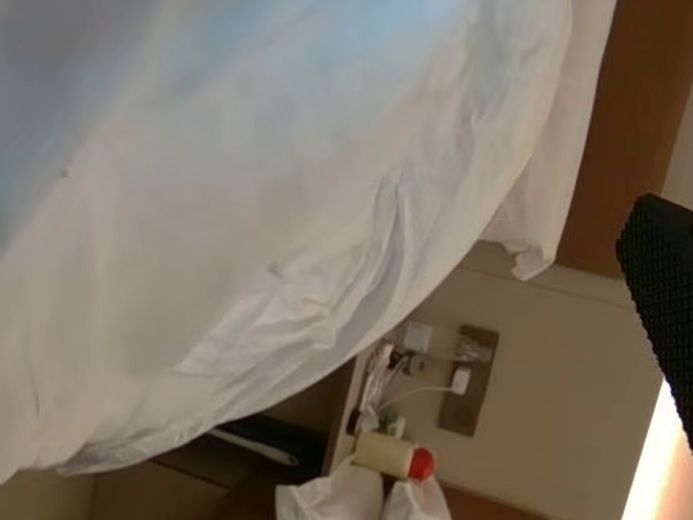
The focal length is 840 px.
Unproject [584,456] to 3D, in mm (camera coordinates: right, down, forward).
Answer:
(472, 397, 1737)

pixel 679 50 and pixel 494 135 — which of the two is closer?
pixel 494 135

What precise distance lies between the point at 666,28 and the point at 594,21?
183 millimetres

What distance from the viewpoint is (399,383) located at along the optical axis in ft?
5.859

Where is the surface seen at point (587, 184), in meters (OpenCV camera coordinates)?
(0.458, -0.143, 1.673)

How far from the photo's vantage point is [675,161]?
164.8 cm

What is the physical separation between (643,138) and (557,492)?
723 mm

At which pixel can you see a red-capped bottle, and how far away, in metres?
(392,455), 1.656 metres

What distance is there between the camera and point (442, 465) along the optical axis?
1.791 metres

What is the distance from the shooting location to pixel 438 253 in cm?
84.1

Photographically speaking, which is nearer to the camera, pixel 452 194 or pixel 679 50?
pixel 452 194

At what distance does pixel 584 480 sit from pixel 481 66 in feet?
3.828

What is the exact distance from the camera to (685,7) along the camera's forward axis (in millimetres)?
1617

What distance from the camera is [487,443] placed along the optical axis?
1.769 meters

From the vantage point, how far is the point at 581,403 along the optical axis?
68.01 inches

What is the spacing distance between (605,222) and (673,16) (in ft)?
1.306

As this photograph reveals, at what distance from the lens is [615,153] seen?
1659 millimetres
